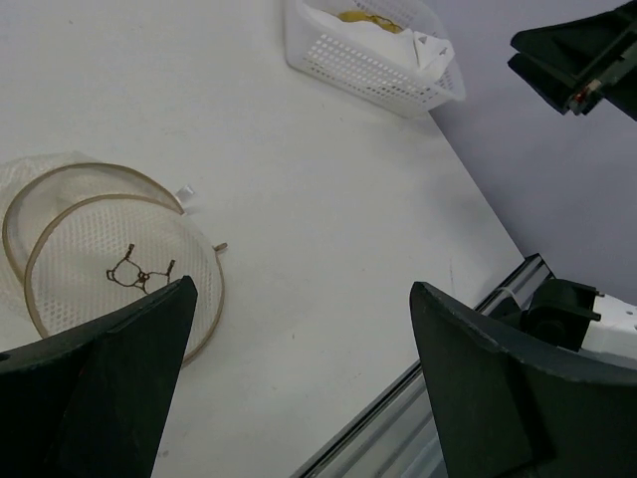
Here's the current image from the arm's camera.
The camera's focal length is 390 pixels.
[request] Point (188, 162) or point (594, 243), which one's closer?
[reply] point (188, 162)
[request] Please tell me the depth of point (144, 322) as seen from the camera. Measure in m. Round it. Leave out the unit.
[reply] 0.11
[request] Tell which is farther away: point (391, 209) or point (563, 190).
[reply] point (563, 190)
